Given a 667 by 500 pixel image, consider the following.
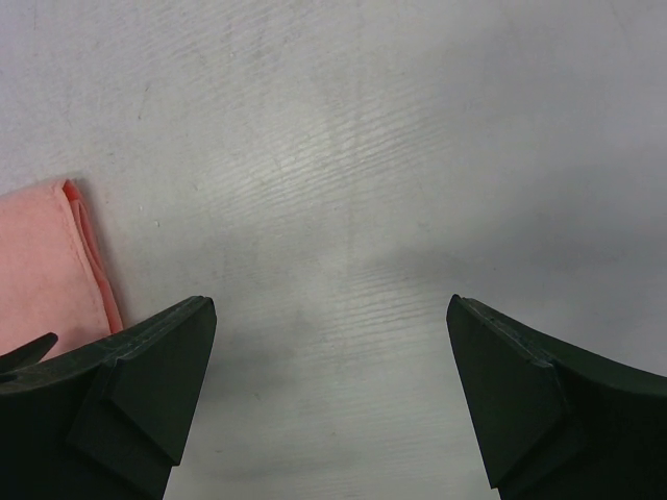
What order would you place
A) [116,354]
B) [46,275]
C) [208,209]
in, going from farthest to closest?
[46,275] > [208,209] > [116,354]

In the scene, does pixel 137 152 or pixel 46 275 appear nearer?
pixel 137 152

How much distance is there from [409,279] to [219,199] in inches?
4.91

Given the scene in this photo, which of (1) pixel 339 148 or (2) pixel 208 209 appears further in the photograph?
(2) pixel 208 209

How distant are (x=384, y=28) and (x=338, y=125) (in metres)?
0.054

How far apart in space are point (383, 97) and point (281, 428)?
0.703ft

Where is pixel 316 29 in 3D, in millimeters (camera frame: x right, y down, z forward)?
(-8, -118, 219)

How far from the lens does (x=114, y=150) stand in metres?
0.269

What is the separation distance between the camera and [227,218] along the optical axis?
0.254 m

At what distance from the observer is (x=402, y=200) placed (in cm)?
22.2

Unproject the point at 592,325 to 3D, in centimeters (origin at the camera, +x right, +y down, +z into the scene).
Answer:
(13.3, 3.9, 20.6)

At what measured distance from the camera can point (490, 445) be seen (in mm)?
112

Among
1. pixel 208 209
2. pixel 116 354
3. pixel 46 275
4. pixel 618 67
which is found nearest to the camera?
pixel 116 354

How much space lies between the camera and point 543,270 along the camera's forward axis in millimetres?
208

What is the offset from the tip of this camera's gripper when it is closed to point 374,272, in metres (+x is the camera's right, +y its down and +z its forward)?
(0.027, -0.005, 0.084)

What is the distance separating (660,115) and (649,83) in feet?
0.049

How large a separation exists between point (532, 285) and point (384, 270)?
0.254 ft

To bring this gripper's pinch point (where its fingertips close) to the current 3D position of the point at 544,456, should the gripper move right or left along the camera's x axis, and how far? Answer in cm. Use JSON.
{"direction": "right", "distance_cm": 4.7}

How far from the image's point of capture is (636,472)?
0.061m

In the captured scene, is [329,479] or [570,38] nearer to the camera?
[570,38]

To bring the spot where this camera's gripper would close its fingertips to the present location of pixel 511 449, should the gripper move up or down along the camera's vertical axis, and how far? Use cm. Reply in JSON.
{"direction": "down", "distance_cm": 3.0}

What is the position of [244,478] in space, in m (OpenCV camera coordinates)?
(-0.061, 0.162, 0.286)

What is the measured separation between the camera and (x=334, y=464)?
0.263 m

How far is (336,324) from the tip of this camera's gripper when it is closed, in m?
0.100

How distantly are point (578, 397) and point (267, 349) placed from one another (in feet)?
0.695

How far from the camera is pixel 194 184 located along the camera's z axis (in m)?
0.257

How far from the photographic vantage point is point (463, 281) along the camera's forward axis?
22.1cm
